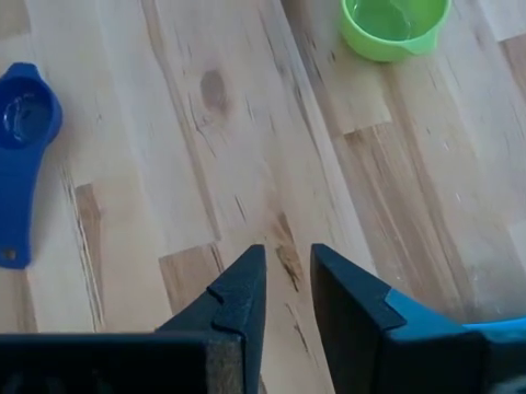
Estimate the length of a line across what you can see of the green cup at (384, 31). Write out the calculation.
Physical size: about 5.6 cm
Edge pixels: (342, 31), (437, 31)
Apparent size = 437 - 342 = 95 px
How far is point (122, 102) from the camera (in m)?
0.251
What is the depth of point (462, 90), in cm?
24.1
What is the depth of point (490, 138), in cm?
23.6
